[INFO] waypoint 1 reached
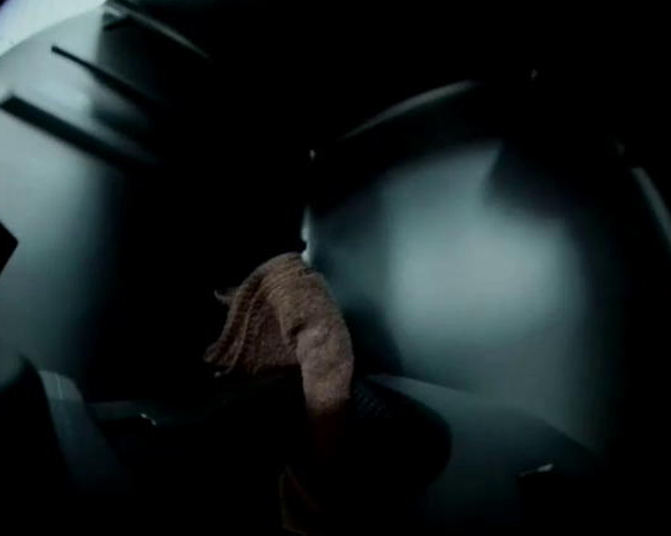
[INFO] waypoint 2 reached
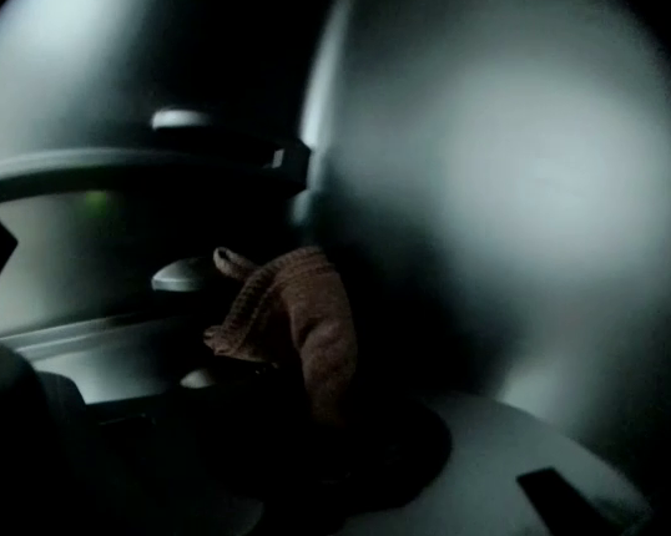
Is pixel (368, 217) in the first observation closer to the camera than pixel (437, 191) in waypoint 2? no
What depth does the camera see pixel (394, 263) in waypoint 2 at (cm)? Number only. 8
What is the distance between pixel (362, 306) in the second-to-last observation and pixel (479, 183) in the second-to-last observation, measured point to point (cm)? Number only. 12
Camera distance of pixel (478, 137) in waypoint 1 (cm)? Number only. 11
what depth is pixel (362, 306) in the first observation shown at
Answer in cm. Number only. 13
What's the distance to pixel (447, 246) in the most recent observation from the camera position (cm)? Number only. 6
